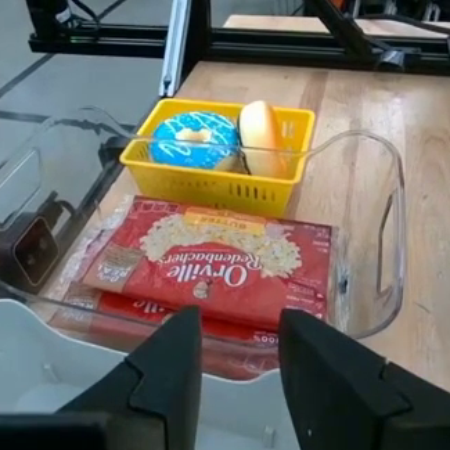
Sliding the yellow basket near (249, 194) over to the red popcorn packet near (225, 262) would move it in the image in this vertical direction: down.
To get the red popcorn packet near (225, 262) to the position of the blue-iced donut near (194, 126), move it in camera terms 2.1 centimeters to the left, 11.7 centimeters up and 9.6 centimeters forward.
Horizontal direction the yellow basket near (249, 194) must be moved in the image to align with the gripper: left.
